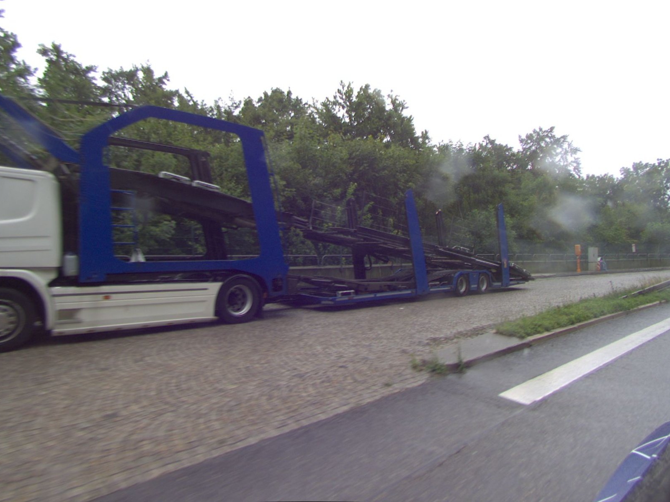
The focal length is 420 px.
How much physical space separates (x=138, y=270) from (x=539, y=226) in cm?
3475

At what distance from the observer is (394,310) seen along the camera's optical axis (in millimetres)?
10333

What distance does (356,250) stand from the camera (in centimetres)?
1393

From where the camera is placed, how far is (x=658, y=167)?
66463 mm

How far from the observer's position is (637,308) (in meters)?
10.3

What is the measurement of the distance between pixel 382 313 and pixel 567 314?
3670mm

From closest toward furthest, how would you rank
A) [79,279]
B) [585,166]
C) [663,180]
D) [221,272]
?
[79,279]
[221,272]
[585,166]
[663,180]

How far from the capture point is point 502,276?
16.0 meters

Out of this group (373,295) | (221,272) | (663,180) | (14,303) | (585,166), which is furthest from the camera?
(663,180)

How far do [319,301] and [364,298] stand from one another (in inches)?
49.0

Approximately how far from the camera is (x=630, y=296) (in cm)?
1142

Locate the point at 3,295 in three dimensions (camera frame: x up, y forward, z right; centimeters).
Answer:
(-61, 561, -467)

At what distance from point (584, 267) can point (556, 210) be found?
636 centimetres

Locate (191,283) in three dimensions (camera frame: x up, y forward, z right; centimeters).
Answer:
(-58, 757, -265)

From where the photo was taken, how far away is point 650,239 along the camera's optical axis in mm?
45764

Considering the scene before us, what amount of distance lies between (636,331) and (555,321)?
4.78 feet

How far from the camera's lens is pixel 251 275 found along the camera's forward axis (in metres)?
9.37

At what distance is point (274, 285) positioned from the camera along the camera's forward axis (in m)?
8.83

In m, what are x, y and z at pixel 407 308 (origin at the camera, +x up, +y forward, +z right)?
(-1.40, 10.76, 1.83)

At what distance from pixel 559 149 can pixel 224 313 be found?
2054 inches

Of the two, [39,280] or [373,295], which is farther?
[373,295]

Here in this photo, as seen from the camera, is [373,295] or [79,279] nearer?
[79,279]

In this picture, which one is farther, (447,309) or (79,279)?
(447,309)
